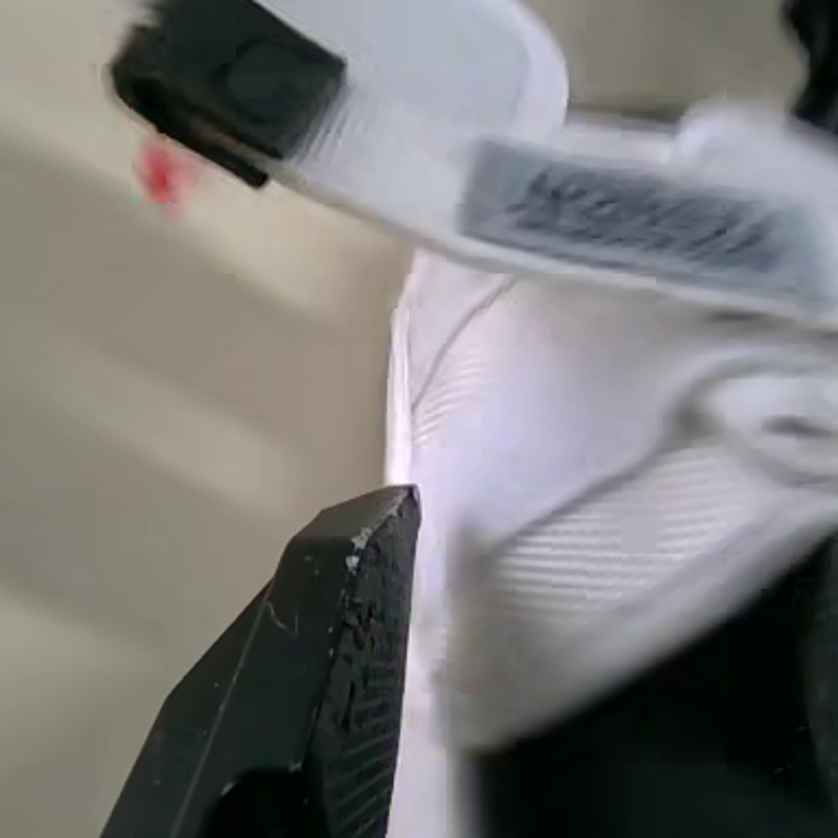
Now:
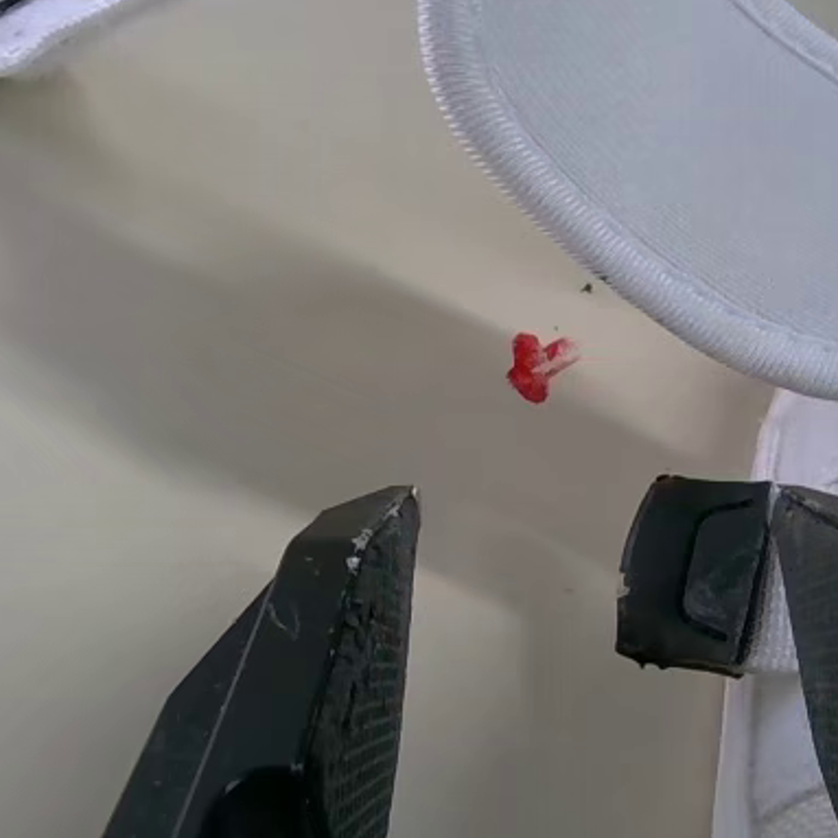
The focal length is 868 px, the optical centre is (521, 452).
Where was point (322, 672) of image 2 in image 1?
on the gripper
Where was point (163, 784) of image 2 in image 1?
on the gripper
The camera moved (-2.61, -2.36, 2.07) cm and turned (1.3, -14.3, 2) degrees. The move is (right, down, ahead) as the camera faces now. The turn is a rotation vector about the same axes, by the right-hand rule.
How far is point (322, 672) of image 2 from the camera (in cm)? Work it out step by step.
In image 1: it moves with the camera, so can't triangulate
Estimated depth ≈ 6.5 cm
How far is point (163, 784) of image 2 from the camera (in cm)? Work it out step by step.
In image 1: it moves with the camera, so can't triangulate
Estimated depth ≈ 6.0 cm
